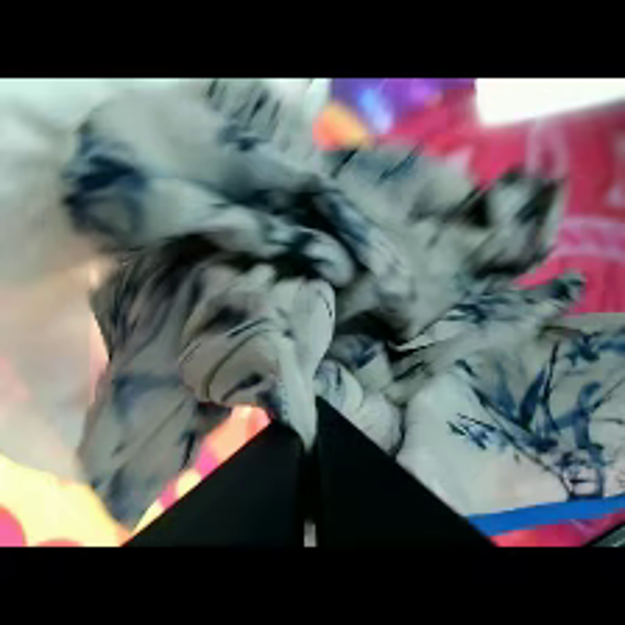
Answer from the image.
Which one is less deep in the scene, point (15, 157) or point (578, 157)?
point (15, 157)
How much more distant than point (76, 506) is point (581, 207) in meters?
0.163
Find the distance between point (503, 110) and the camera. (Unit: meters)
0.535
Is point (15, 274) at a shallower depth than point (76, 107)? (yes/no)
No.
